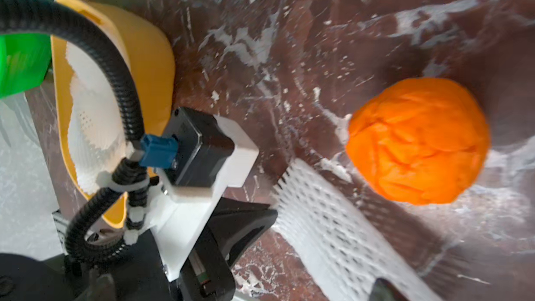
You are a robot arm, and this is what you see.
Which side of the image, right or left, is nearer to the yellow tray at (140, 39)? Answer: left
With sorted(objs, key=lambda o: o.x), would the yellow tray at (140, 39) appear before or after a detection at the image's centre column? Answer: before
